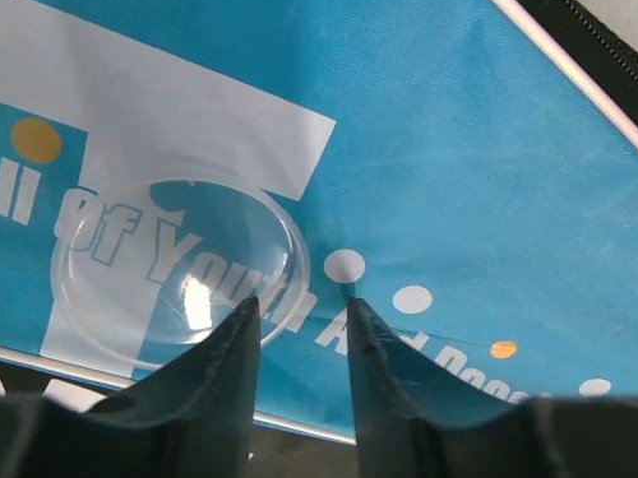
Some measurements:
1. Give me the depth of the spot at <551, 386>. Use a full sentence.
The spot at <551, 386> lies at roughly 16.8 cm from the camera.
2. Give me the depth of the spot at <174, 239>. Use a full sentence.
The spot at <174, 239> lies at roughly 13.3 cm from the camera.
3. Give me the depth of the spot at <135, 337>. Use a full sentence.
The spot at <135, 337> lies at roughly 14.8 cm from the camera.
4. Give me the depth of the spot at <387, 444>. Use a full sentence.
The spot at <387, 444> lies at roughly 6.6 cm from the camera.
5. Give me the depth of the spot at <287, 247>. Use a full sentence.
The spot at <287, 247> lies at roughly 13.6 cm from the camera.
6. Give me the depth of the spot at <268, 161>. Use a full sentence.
The spot at <268, 161> lies at roughly 11.9 cm from the camera.
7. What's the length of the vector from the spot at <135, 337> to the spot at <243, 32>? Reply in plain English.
Straight-line distance, the spot at <135, 337> to the spot at <243, 32>: 9.3 cm.
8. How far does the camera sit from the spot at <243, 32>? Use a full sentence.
The z-distance from the camera to the spot at <243, 32> is 10.7 cm.
